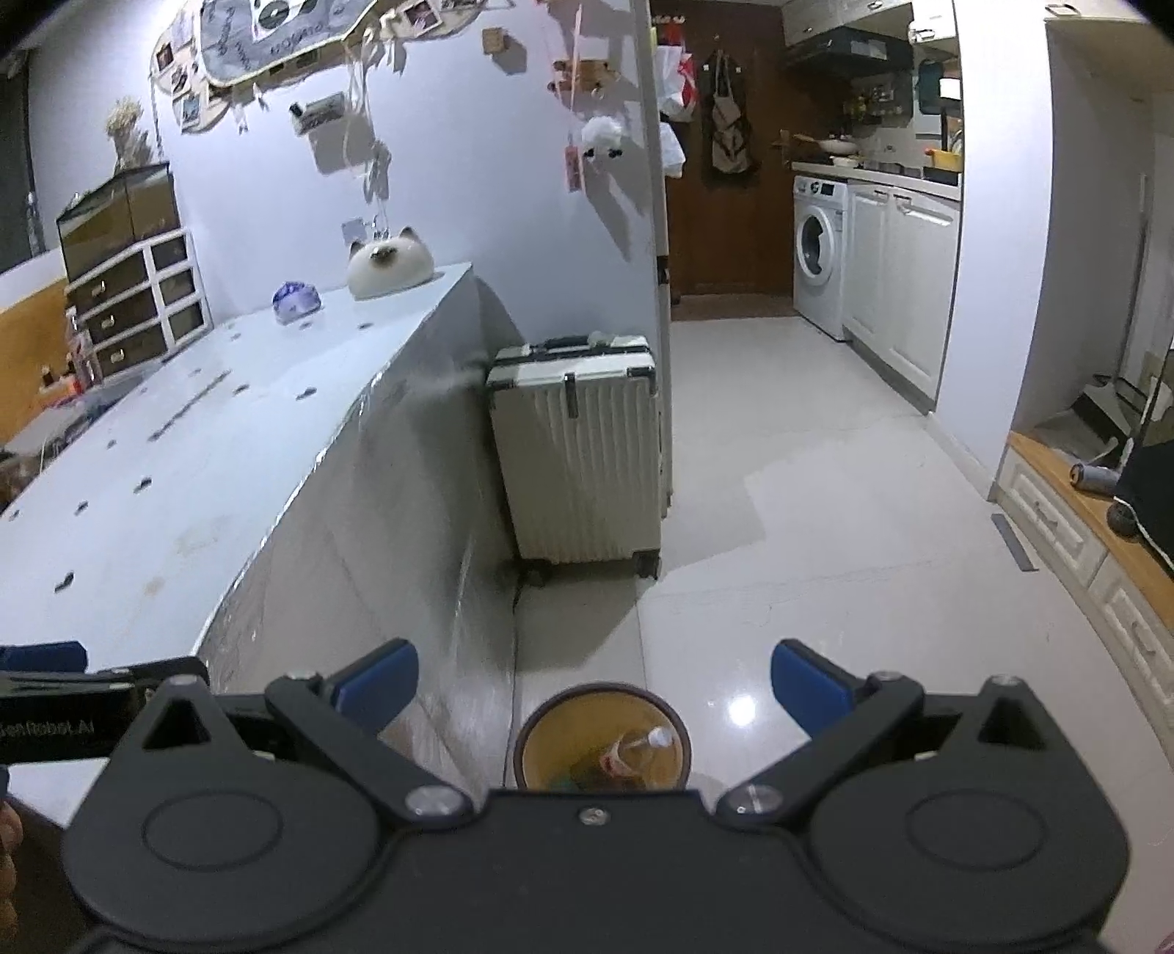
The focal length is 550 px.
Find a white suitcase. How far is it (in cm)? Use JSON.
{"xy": [572, 405], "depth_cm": 107.1}
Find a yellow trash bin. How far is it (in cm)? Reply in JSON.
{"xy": [577, 723], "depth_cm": 82.1}
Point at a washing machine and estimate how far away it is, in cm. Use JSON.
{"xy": [821, 200], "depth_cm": 227.2}
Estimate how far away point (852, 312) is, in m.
2.279
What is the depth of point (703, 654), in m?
1.138
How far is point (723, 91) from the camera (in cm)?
236.8
